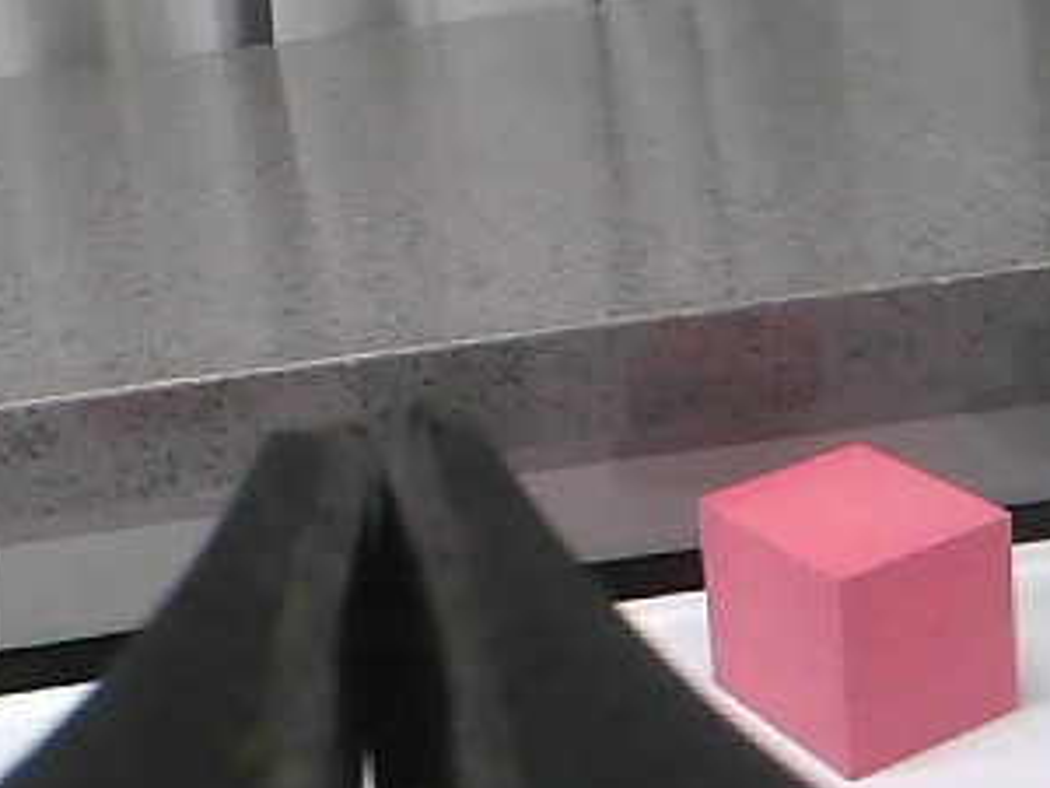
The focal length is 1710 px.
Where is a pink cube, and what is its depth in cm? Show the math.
Position in the image: (862, 576)
Edges: (847, 446), (879, 763)
Span in pixels = √((879 - 847)² + (763 - 446)²) = 319 px
Real span ≈ 9.2 cm
Depth = focal length × real span / span in pixels = 1710 × 9.2 / 319 = 49.3 cm
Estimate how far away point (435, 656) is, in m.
0.089
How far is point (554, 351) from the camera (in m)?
0.549
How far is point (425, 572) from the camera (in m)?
0.097
